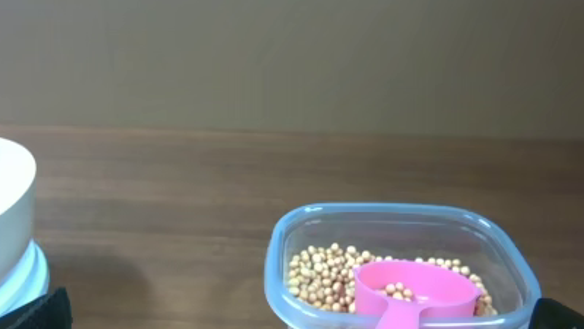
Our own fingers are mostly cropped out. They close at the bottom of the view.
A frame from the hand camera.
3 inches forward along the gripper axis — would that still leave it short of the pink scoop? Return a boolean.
True
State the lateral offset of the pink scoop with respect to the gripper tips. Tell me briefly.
Approximately 3.4 inches right.
